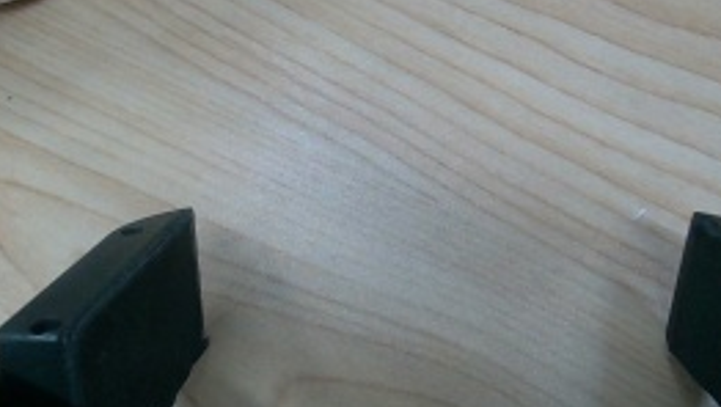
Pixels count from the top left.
Operator: How far back from the lens is the spot at pixel 337,17? Round it.
Robot: 14 centimetres
Operator: does the spot at pixel 89,166 exceed 30 centimetres in distance from the camera
Write 1 for yes and 0 for no.
Robot: 0
Operator: In this image, which is closer: the spot at pixel 235,328 or the spot at pixel 361,70?
Robot: The spot at pixel 235,328
